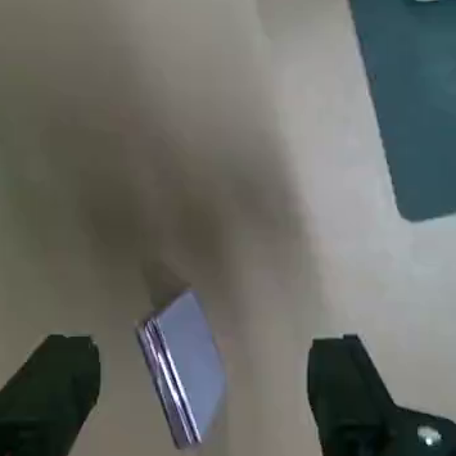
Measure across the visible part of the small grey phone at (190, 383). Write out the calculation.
True size ≈ 7.7 cm
Opposite edges: (164, 307), (208, 432)
Apparent size = √((208 − 164)² + (432 − 307)²) = 133 px
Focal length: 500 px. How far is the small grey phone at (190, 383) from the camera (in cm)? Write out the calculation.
Depth = focal length × true size / apparent size = 500 × 7.7 / 133 = 28.9 cm
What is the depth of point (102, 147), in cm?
36.7
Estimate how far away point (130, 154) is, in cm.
36.4
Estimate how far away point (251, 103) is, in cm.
35.0
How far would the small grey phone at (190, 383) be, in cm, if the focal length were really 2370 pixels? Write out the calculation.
Depth = focal length × true size / apparent size = 2370 × 7.7 / 133 = 137.2 cm
